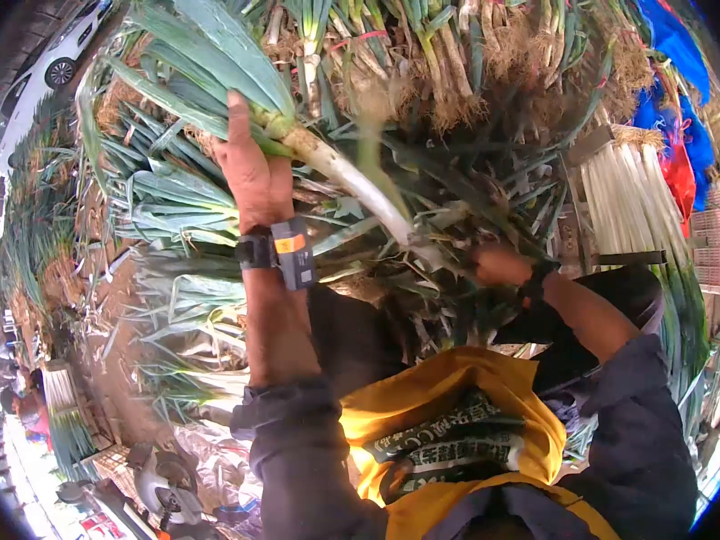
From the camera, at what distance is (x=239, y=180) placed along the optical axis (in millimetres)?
255

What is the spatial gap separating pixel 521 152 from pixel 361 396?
2.711 ft

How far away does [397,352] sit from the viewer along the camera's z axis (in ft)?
2.287

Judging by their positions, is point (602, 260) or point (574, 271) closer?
point (602, 260)

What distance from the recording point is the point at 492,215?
2.069 ft

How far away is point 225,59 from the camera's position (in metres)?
0.207

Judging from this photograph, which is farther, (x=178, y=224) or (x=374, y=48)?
(x=178, y=224)

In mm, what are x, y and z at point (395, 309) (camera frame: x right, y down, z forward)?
(91, 103, 712)

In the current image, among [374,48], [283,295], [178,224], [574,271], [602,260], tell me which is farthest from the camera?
[574,271]

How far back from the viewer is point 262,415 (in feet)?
0.776

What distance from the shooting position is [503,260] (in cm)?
42.9

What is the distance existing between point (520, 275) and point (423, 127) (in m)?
0.458

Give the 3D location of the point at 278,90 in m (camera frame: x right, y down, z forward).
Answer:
(-0.090, -0.197, 0.251)

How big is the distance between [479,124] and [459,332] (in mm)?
541

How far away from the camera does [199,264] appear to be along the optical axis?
71.5 centimetres

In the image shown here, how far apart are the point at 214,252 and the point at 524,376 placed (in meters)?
0.780

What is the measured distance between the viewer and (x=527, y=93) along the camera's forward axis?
599mm

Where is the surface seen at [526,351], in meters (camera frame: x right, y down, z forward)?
(0.525, 0.256, 0.733)

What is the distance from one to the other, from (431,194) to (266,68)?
50.1 cm

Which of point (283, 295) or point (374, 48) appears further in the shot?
point (374, 48)

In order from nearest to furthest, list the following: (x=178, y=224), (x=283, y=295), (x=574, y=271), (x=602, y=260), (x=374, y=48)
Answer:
(x=283, y=295), (x=602, y=260), (x=374, y=48), (x=178, y=224), (x=574, y=271)

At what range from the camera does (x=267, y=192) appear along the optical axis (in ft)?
0.875

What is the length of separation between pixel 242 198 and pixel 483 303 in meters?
0.574
